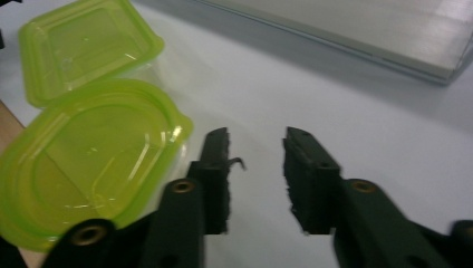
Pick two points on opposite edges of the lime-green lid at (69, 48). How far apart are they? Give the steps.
True span: about 11.0 cm
Edges: (23, 69), (142, 17)
Span in the image = sqrt((142 - 23)^2 + (69 - 17)^2) = 130 px
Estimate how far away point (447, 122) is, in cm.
18.2
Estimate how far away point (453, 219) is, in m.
0.146
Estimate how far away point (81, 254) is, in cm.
5.0
